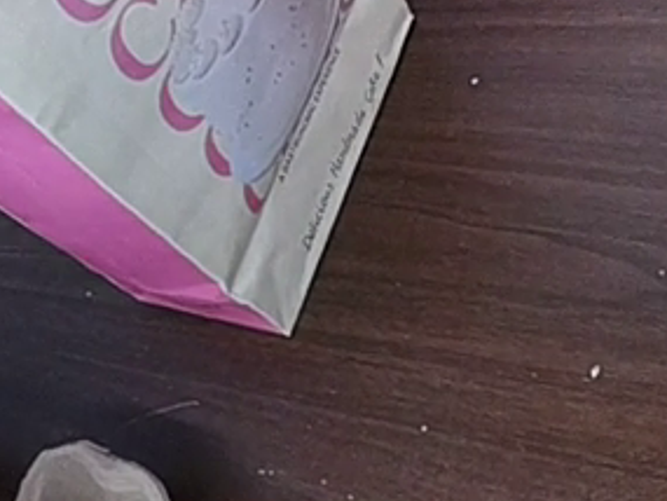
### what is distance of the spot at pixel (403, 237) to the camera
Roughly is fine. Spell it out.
forty centimetres

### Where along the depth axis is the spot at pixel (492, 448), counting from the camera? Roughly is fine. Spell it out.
thirty-three centimetres

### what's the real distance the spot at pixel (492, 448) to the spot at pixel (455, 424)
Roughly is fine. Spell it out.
two centimetres

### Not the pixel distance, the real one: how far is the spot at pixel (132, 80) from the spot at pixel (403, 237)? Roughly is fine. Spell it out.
seventeen centimetres

